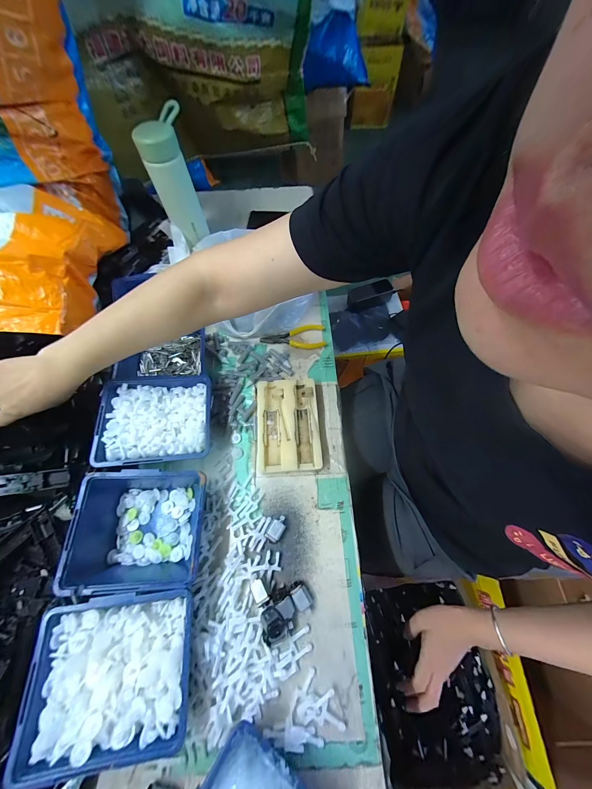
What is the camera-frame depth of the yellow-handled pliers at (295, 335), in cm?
46.2
